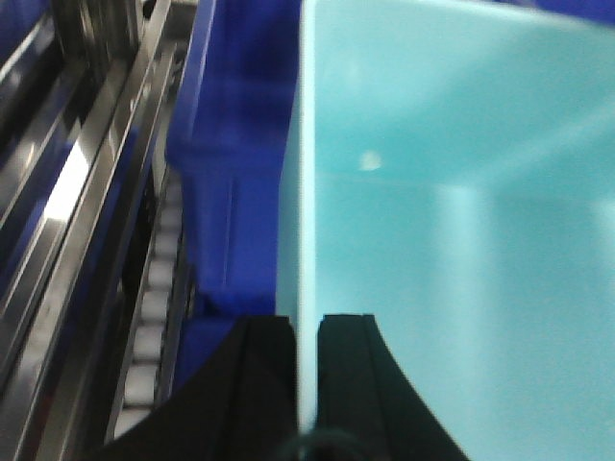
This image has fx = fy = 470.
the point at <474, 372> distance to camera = 227 millimeters.
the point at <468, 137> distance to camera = 247 millimeters.
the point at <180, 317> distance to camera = 466 millimeters.
